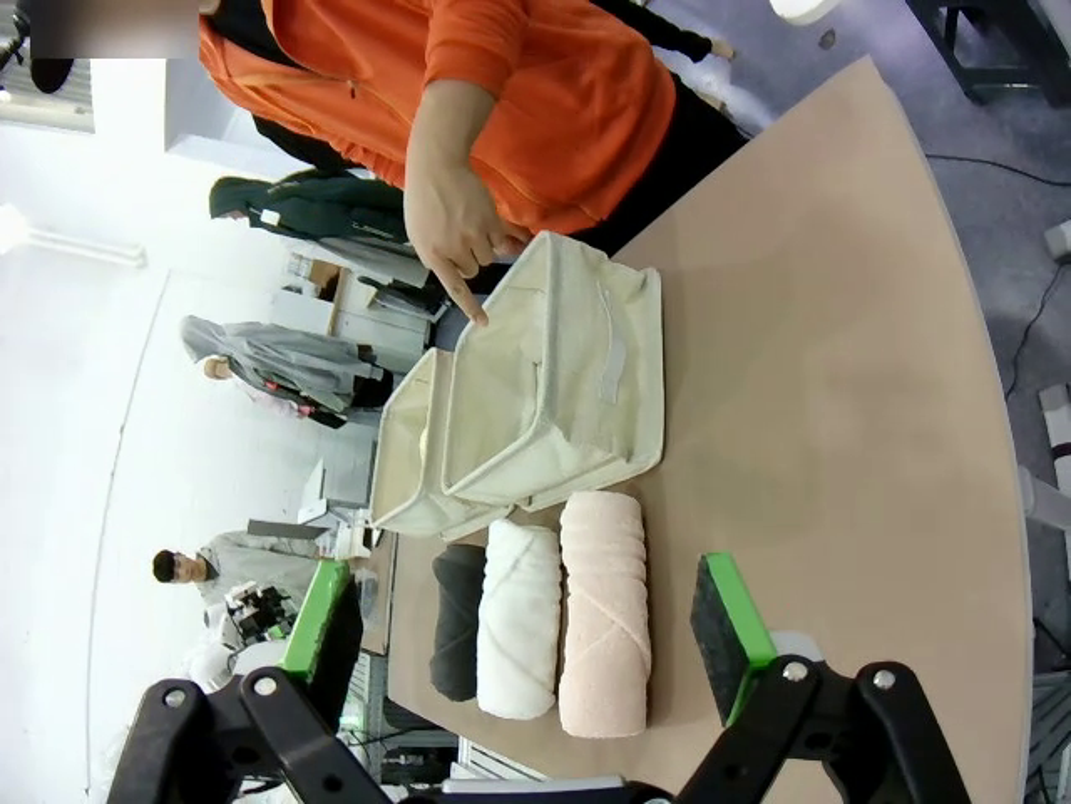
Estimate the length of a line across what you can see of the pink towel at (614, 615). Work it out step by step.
Physical size ≈ 6.8 cm
Edges: (568, 615), (647, 616)
Size in the image = √((647 − 568)² + (616 − 615)²) = 79 px
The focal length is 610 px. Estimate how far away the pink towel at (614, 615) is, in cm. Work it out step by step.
Depth = focal length × physical size ÷ size in the image = 610 × 6.8 ÷ 79 = 52.5 cm
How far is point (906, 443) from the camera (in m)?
0.335
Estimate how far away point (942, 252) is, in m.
0.327
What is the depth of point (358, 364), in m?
3.119
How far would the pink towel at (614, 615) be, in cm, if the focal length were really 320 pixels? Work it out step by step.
Depth = focal length × physical size ÷ size in the image = 320 × 6.8 ÷ 79 = 27.5 cm
